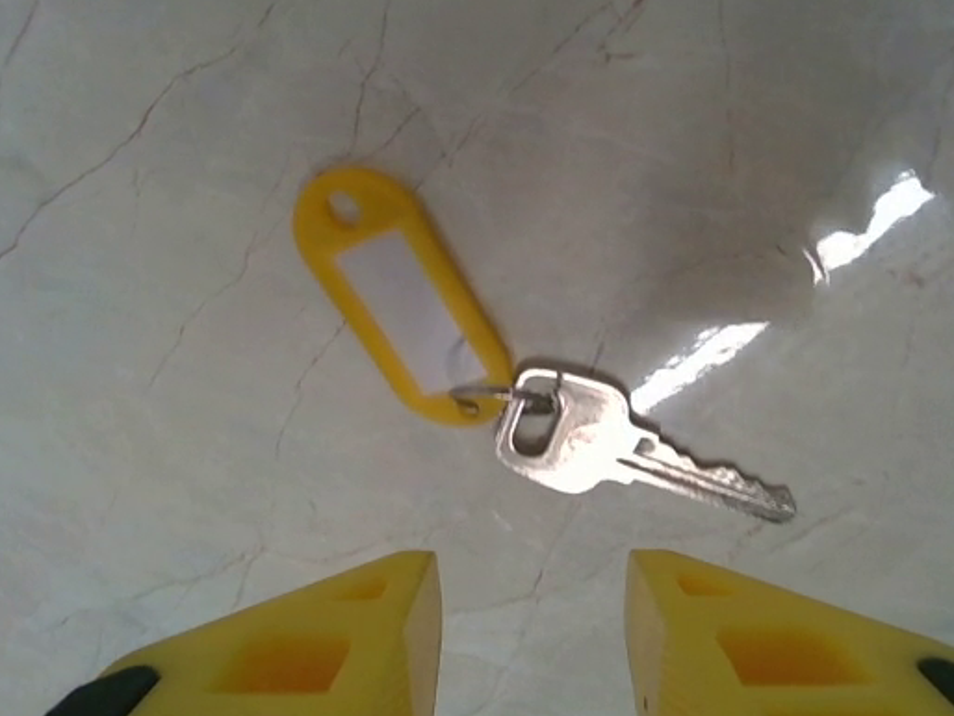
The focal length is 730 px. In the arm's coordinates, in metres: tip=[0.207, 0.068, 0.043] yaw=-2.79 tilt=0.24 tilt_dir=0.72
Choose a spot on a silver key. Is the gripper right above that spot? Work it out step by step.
Silver key: at (594, 444)
Going straight down, the gripper lands at: (575, 412)
Error right in the image ≈ 0.004 m
Error up in the image ≈ -0.007 m
Image right, in the arm's axes = (cos(yaw), sin(yaw)) = (cos(-2.79), sin(-2.79)) = (-0.939, -0.344)
Image up, in the arm's axes = (-sin(yaw), cos(yaw)) = (0.344, -0.939)
Move = error right × image right + error up × image up = 0.004 × (-0.939, -0.344) + (-0.007) × (0.344, -0.939) = (-0.006, 0.005) m
Target = tip + move = (0.207, 0.068) + (-0.006, 0.005) = (0.201, 0.073) m
Length of the move = √((-0.006)² + 0.005²) = 0.008 m
Lined up (within 0.02 m)? 0.008 < 0.02, so yes
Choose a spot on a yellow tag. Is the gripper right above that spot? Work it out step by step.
Yellow tag: at (368, 243)
Going straight down, the gripper lands at: (575, 412)
Error right in the image ≈ -0.033 m
Error up in the image ≈ 0.029 m
Image right, in the arm's axes = (cos(yaw), sin(yaw)) = (cos(-2.79), sin(-2.79)) = (-0.939, -0.344)
Image up, in the arm's axes = (-sin(yaw), cos(yaw)) = (0.344, -0.939)
Move = error right × image right + error up × image up = -0.033 × (-0.939, -0.344) + 0.029 × (0.344, -0.939) = (0.041, -0.016) m
Target = tip + move = (0.207, 0.068) + (0.041, -0.016) = (0.248, 0.052) m
Length of the move = √(0.041² + (-0.016)²) = 0.044 m
Lined up (within 0.02 m)? 0.044 ≥ 0.02, so no
